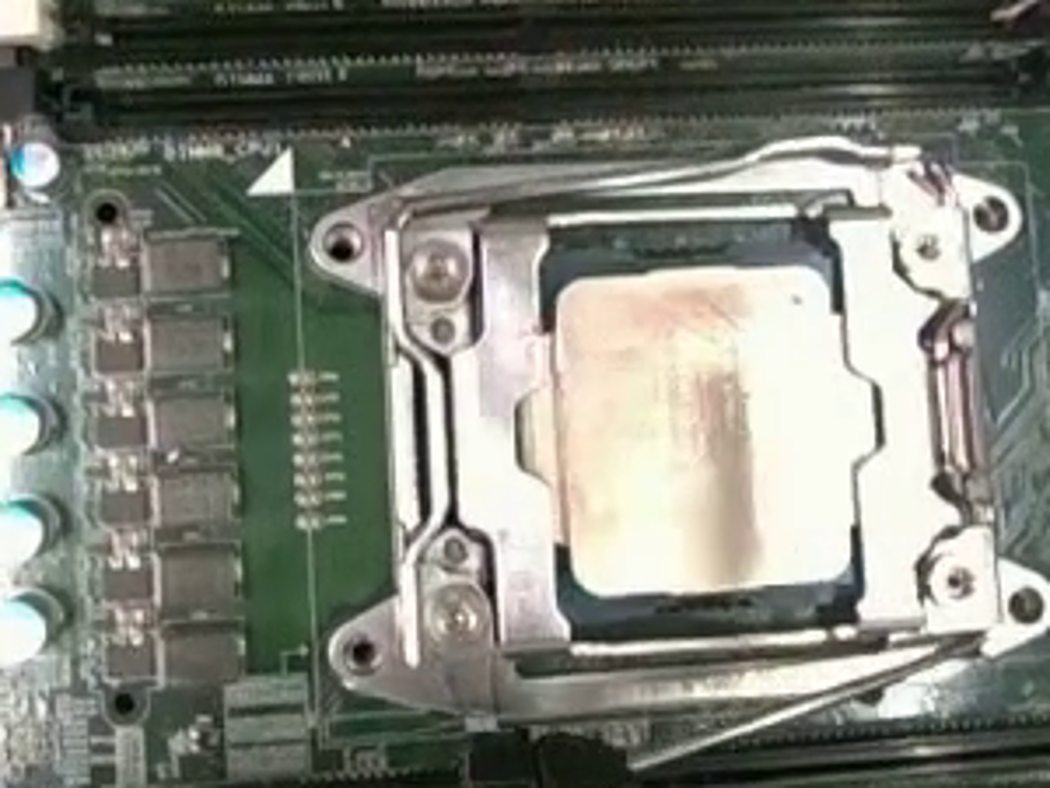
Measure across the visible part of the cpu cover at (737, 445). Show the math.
Physical span ≈ 8.3 cm
Opposite edges: (388, 478), (977, 424)
Span in pixels = √((977 - 388)² + (478 - 424)²) = 591 px
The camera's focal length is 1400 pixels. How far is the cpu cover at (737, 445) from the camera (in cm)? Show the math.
Depth = focal length × physical span / span in pixels = 1400 × 8.3 / 591 = 19.7 cm
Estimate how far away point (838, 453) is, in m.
0.190
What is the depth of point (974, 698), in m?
0.195
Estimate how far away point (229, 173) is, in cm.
19.4
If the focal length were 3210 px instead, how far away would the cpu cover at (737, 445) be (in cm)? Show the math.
Depth = focal length × physical span / span in pixels = 3210 × 8.3 / 591 = 45.1 cm
